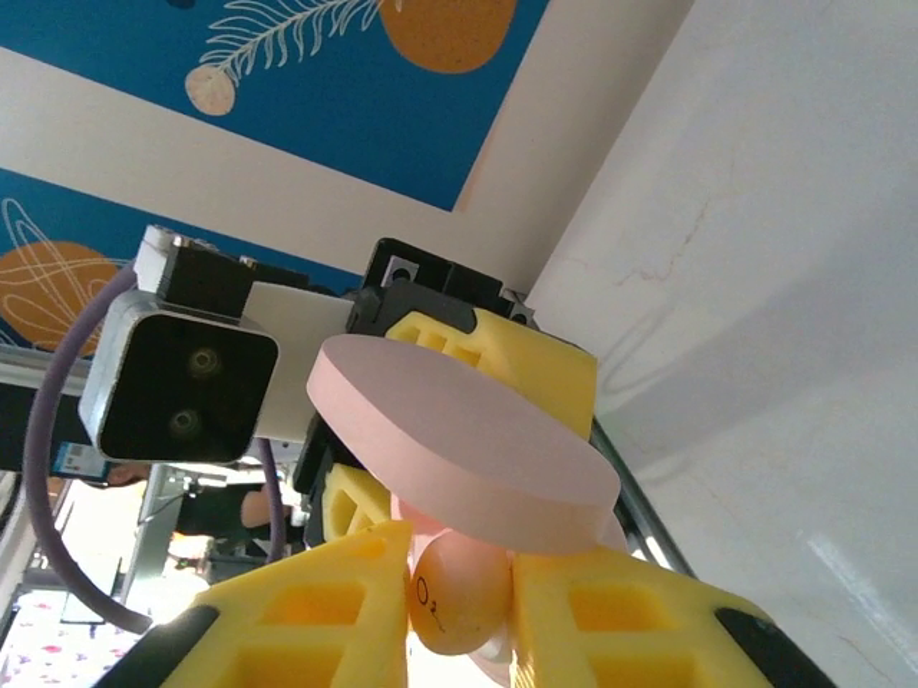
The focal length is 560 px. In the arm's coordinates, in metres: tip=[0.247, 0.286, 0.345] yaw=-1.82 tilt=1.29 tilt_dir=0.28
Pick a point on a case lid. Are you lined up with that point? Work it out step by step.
Case lid: at (459, 439)
Spot straight below the gripper: (464, 546)
Error right in the picture ≈ 0.019 m
Error up in the picture ≈ 0.010 m
Picture right, in the arm's axes = (cos(yaw), sin(yaw)) = (cos(-1.82), sin(-1.82)) = (-0.247, -0.969)
Picture up, in the arm's axes = (-sin(yaw), cos(yaw)) = (0.969, -0.247)
Move = error right × picture right + error up × picture up = 0.019 × (-0.247, -0.969) + 0.010 × (0.969, -0.247) = (0.005, -0.021) m
New position = tip + move = (0.247, 0.286) + (0.005, -0.021) = (0.252, 0.265) m
Distance to move = √(0.005² + (-0.021)²) = 0.022 m
Lined up (within 0.02 m)? 0.022 ≥ 0.02, so no
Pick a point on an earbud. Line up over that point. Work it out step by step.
Earbud: at (461, 584)
Spot straight below the gripper: (464, 546)
Error right in the picture ≈ 0.008 m
Error up in the picture ≈ -0.007 m
Picture right, in the arm's axes = (cos(yaw), sin(yaw)) = (cos(-1.82), sin(-1.82)) = (-0.247, -0.969)
Picture up, in the arm's axes = (-sin(yaw), cos(yaw)) = (0.969, -0.247)
Move = error right × picture right + error up × picture up = 0.008 × (-0.247, -0.969) + (-0.007) × (0.969, -0.247) = (-0.009, -0.006) m
New position = tip + move = (0.247, 0.286) + (-0.009, -0.006) = (0.238, 0.280) m
Distance to move = √((-0.009)² + (-0.006)²) = 0.011 m
Lined up already (within 0.02 m)? 0.011 < 0.02, so yes
